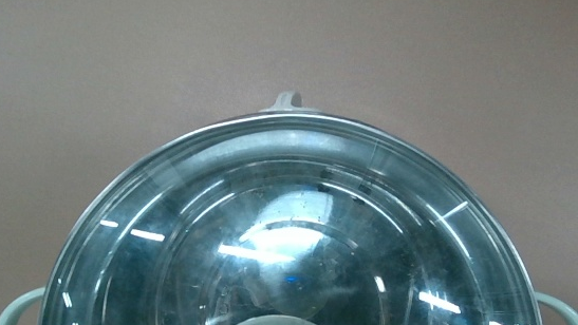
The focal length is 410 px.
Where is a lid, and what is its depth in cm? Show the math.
Pixel: (308, 215)
Edges: (56, 264), (529, 285)
Span in pixels = √((529 − 56)² + (285 − 264)²) = 473 px
Real span ≈ 22.0 cm
Depth = focal length × real span / span in pixels = 410 × 22.0 / 473 = 19.1 cm
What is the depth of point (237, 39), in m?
0.319
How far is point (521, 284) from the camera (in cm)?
18.4
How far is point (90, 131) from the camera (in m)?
0.328
